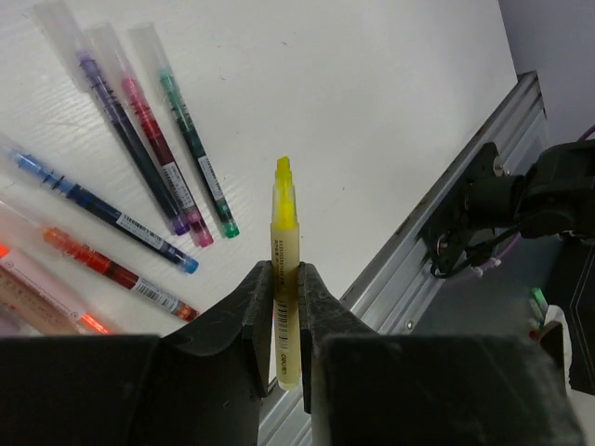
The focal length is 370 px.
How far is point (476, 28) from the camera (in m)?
0.468
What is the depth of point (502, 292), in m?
0.532
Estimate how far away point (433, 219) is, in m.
0.407
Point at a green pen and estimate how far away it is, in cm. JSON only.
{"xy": [145, 37], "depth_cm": 21.9}
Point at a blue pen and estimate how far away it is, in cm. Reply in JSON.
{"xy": [15, 152], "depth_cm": 18.2}
